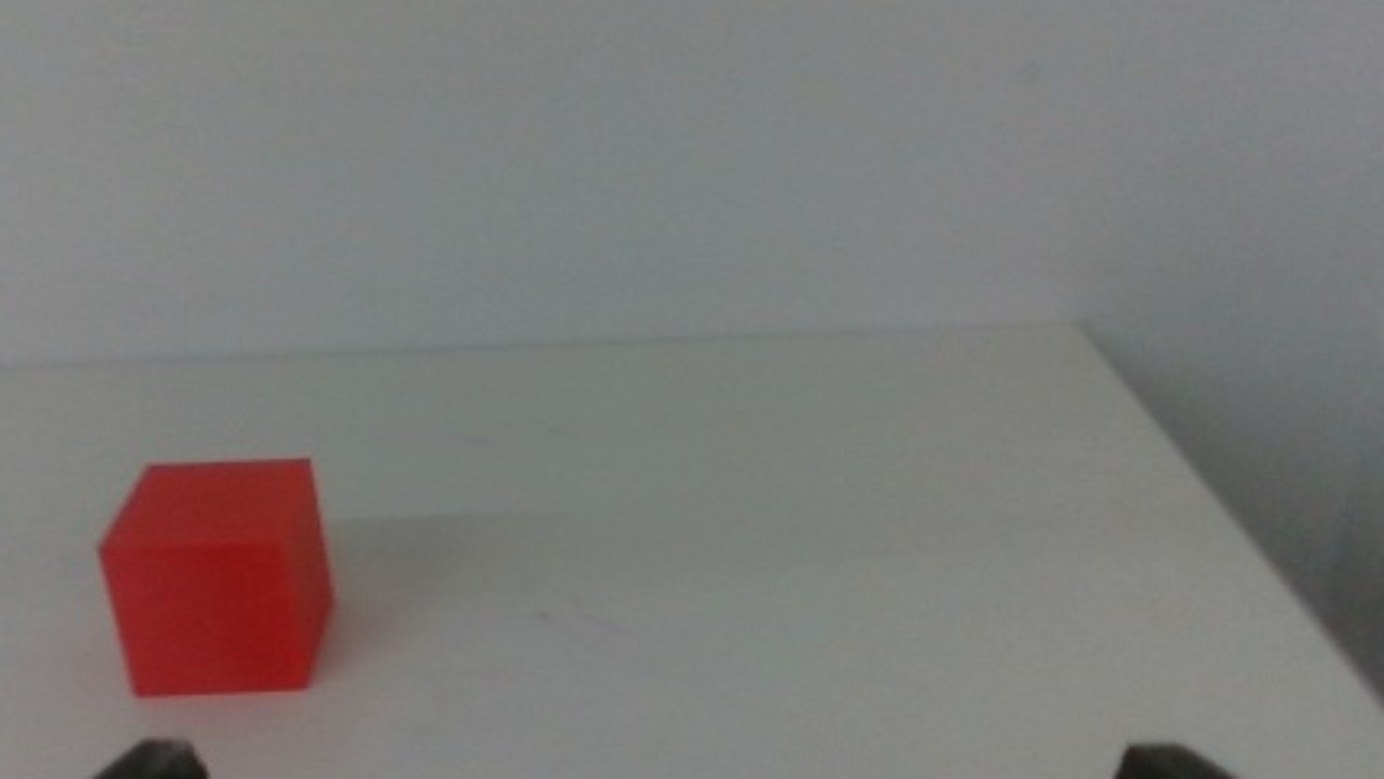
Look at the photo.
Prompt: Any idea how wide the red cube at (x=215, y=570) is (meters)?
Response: 0.064 m

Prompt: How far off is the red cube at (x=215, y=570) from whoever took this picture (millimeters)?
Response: 411 mm

